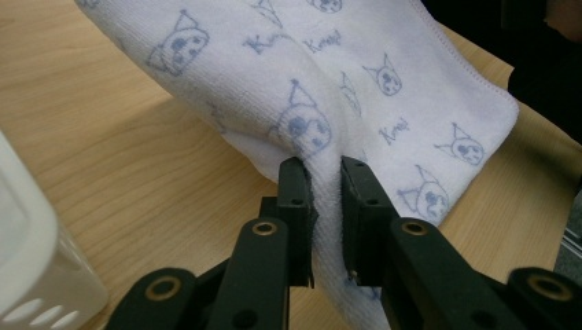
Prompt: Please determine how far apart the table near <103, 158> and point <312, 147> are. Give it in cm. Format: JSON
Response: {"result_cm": 14.9}

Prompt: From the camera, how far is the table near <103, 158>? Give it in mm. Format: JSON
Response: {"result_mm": 183}

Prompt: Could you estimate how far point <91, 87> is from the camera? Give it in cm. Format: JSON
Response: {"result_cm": 21.2}

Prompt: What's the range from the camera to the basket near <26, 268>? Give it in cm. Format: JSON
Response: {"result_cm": 7.1}

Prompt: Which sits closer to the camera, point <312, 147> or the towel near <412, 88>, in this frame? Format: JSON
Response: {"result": "point <312, 147>"}

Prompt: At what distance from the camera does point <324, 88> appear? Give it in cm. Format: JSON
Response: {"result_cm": 11.1}

